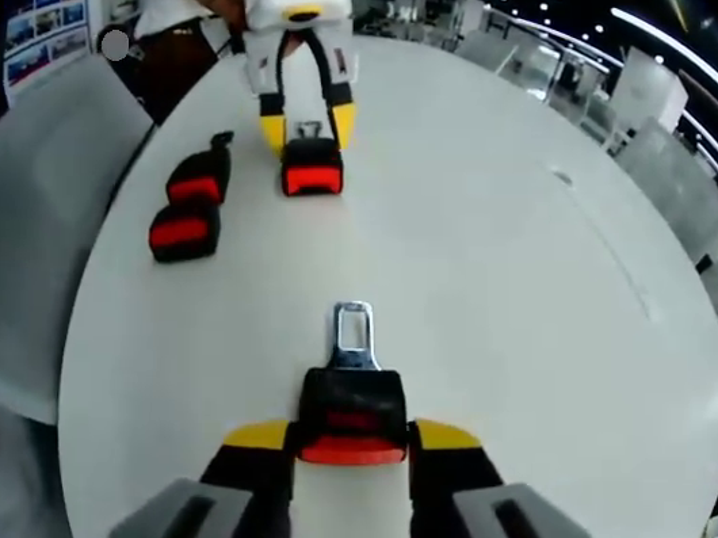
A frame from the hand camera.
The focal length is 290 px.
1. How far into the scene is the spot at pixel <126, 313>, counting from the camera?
Approximately 15.0 centimetres.
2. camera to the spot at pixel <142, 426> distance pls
11.0 centimetres from the camera.
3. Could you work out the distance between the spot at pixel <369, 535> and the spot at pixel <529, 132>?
About 66.9 centimetres apart.
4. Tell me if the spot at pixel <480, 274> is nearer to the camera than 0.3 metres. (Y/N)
Y
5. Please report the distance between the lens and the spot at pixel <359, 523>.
Around 9.9 centimetres.
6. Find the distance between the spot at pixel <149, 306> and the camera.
Roughly 15.6 centimetres from the viewpoint.
